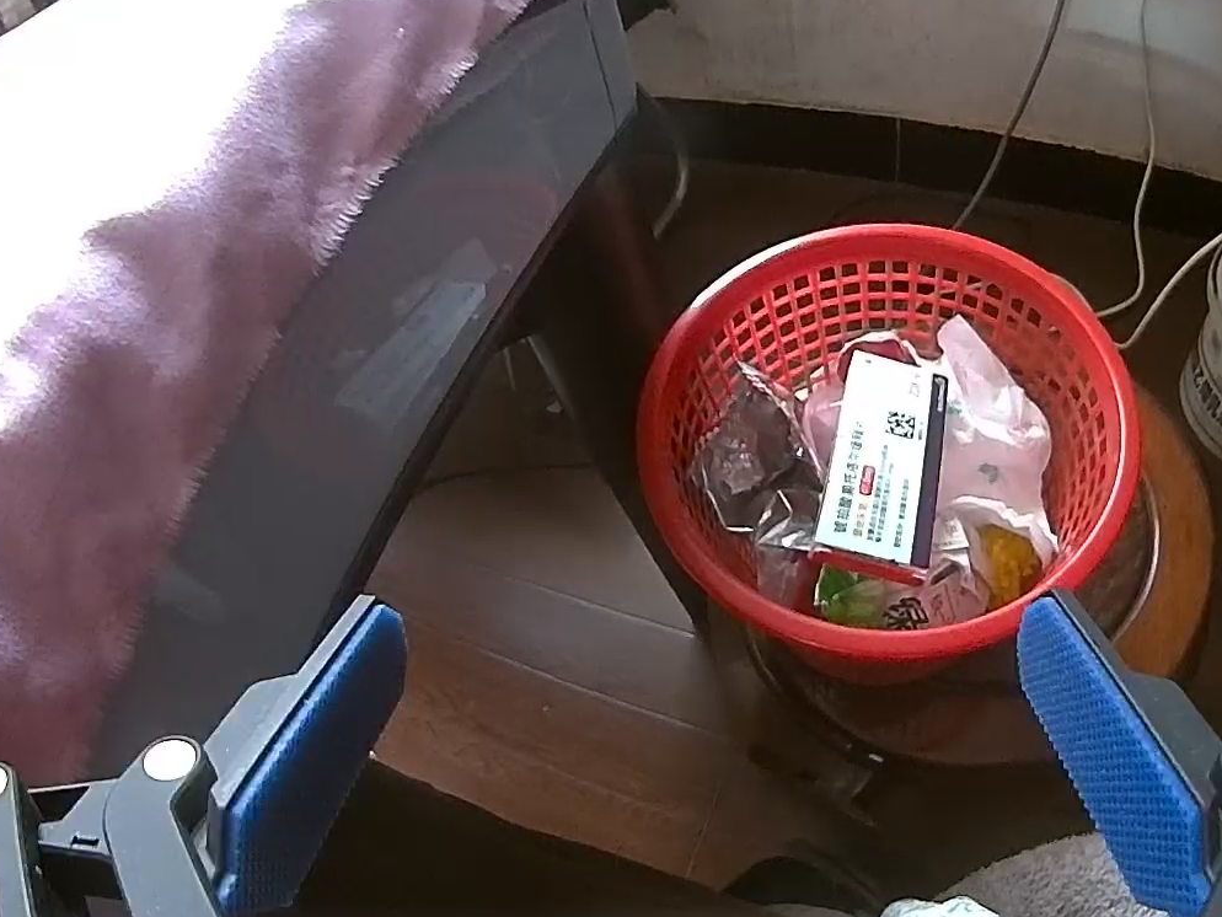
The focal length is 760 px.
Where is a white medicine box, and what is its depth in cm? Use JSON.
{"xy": [885, 462], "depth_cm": 29.9}
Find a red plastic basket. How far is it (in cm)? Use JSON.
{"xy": [701, 389], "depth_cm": 34.3}
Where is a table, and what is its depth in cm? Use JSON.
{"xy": [418, 290], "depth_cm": 20.7}
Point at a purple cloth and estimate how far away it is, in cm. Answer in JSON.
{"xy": [98, 290], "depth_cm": 11.5}
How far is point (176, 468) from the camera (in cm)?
12.7
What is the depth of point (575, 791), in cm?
74.1
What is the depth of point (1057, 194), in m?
1.089
